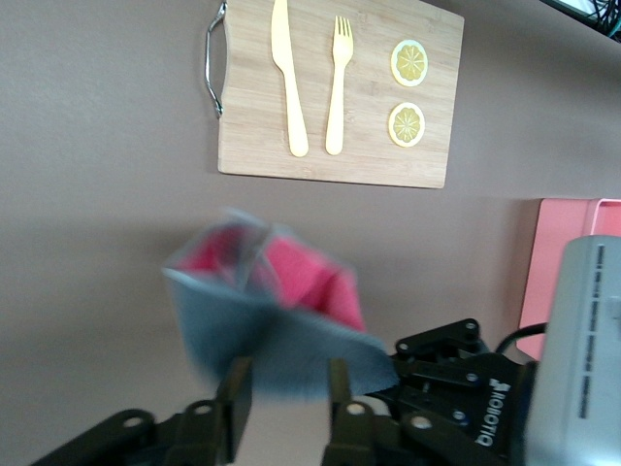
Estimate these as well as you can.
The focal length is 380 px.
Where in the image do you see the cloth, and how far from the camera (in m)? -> (267, 311), 0.17 meters
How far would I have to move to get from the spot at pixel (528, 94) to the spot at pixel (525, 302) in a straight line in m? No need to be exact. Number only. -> 0.39
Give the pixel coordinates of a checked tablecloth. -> not found
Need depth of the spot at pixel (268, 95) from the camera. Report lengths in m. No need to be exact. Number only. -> 0.43
